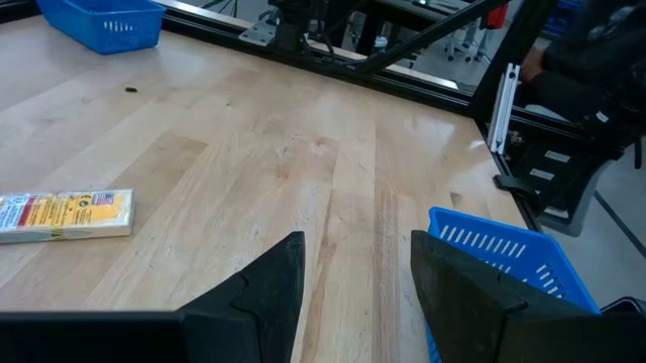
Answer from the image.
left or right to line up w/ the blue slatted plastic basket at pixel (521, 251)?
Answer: right
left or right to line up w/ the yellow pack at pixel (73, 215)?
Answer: left
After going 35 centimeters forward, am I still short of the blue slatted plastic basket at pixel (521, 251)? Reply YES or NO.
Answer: NO
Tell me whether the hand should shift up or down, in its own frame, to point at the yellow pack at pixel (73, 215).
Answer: down
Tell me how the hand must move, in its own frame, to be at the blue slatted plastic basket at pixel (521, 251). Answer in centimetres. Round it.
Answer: right 15 centimeters, down 9 centimeters and forward 14 centimeters
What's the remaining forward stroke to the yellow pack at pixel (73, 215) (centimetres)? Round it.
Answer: 11 centimeters
